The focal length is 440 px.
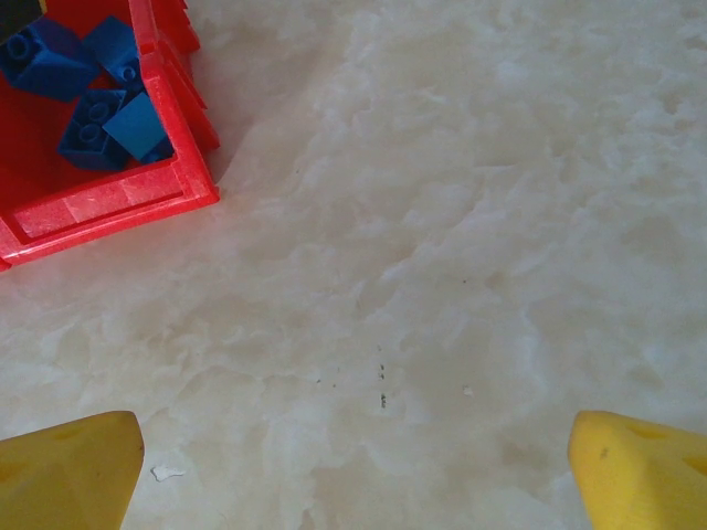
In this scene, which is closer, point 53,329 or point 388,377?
point 388,377

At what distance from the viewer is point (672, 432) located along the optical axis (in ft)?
0.260

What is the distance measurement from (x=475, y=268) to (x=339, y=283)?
2.84 inches

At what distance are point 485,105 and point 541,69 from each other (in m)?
0.044

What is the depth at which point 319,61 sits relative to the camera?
0.292 m

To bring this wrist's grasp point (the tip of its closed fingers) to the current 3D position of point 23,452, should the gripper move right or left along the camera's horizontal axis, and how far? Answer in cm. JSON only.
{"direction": "left", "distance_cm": 5.6}

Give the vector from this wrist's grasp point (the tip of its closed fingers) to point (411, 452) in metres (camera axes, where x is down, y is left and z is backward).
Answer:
(0.049, -0.026, -0.108)

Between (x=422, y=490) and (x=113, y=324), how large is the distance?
0.187m

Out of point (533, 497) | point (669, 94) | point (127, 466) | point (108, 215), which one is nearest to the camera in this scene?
point (127, 466)

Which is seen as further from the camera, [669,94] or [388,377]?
[669,94]

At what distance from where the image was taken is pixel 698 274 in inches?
8.34

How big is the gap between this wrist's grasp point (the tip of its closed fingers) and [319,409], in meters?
0.126

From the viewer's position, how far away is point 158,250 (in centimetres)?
25.7

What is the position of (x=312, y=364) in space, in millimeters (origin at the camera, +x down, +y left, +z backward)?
(48, 21, -221)

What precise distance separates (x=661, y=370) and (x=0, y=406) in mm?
339

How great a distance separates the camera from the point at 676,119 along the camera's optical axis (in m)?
0.242

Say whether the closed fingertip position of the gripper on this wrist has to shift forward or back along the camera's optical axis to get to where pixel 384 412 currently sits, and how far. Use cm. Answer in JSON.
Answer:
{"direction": "forward", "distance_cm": 11.5}

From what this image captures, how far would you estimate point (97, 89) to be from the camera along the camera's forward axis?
26.9 cm

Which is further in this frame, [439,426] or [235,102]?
[235,102]

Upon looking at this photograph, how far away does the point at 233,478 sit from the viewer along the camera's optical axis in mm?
207

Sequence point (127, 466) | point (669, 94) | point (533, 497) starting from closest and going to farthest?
point (127, 466), point (533, 497), point (669, 94)

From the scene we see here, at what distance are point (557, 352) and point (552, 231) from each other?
0.065 m

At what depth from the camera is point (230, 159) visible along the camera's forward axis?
27.3cm

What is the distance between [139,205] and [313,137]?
0.357 feet

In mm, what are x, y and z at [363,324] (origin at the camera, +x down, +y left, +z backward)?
(28, -5, -225)

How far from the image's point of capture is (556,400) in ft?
0.658

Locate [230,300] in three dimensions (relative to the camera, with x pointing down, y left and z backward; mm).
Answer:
(17, 68, -240)
